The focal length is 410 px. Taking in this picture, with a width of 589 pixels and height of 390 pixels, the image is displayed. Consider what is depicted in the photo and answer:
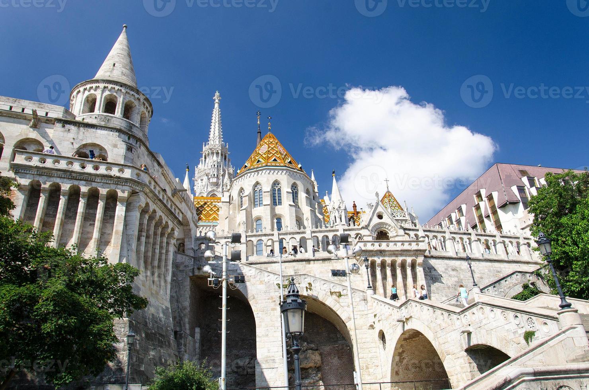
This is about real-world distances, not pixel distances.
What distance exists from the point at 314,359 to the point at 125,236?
43.3ft

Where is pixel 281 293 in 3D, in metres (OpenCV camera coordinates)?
(-0.56, 4.45, 18.62)

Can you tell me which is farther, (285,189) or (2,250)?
(285,189)

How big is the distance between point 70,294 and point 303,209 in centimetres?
3255

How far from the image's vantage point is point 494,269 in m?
33.7

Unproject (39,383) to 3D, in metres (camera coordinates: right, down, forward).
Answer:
(-9.16, 6.77, 14.85)

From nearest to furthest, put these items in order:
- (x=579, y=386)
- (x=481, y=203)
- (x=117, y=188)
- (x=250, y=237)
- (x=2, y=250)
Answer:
(x=579, y=386) < (x=2, y=250) < (x=117, y=188) < (x=250, y=237) < (x=481, y=203)

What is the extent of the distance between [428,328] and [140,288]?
13534 millimetres

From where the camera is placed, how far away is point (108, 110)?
2611 centimetres

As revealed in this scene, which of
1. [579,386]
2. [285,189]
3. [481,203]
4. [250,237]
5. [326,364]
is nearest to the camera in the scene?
[579,386]

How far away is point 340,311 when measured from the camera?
909 inches

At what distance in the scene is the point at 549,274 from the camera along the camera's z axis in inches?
1130

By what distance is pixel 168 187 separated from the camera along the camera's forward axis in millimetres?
27984

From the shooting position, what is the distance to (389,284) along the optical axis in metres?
28.1

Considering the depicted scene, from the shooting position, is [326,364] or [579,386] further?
[326,364]

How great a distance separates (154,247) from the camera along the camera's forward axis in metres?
23.1

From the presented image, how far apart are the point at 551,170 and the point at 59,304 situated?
63656 mm

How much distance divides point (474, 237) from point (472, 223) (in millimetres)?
22690

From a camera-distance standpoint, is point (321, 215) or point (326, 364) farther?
point (321, 215)

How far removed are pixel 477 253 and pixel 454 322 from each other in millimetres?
21180

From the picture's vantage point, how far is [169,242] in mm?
25281

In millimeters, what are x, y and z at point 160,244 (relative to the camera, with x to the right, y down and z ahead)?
(-7796, 2870, 24172)

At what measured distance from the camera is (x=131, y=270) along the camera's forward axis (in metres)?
15.7
